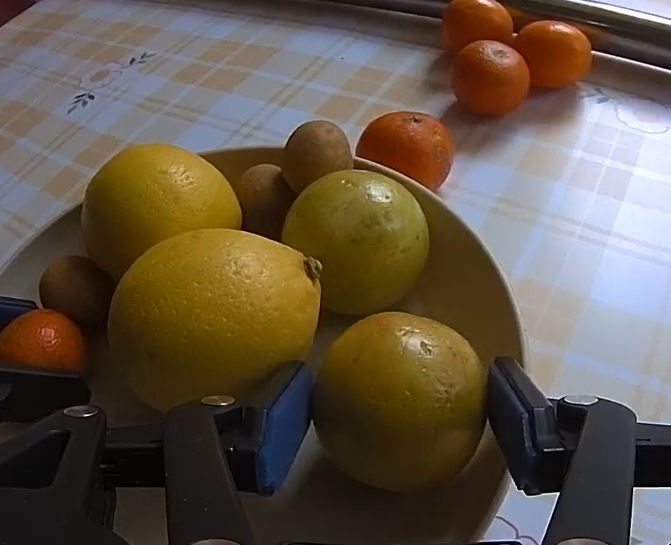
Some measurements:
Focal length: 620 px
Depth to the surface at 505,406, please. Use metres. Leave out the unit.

0.117

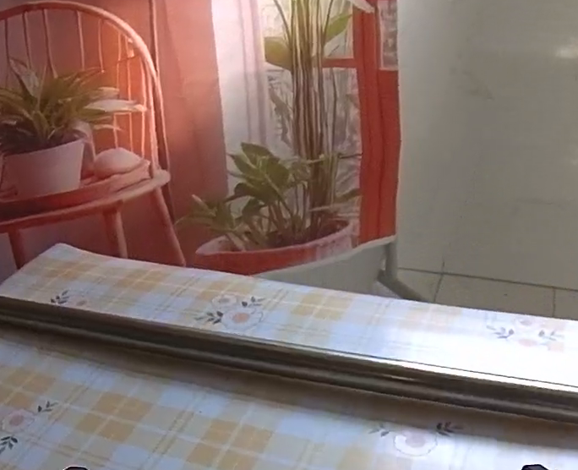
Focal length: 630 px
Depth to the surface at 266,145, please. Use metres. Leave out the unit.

1.217

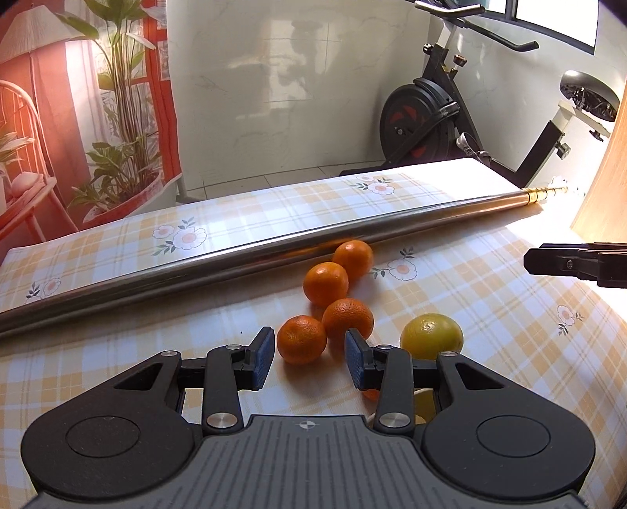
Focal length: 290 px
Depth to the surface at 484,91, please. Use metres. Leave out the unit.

0.980

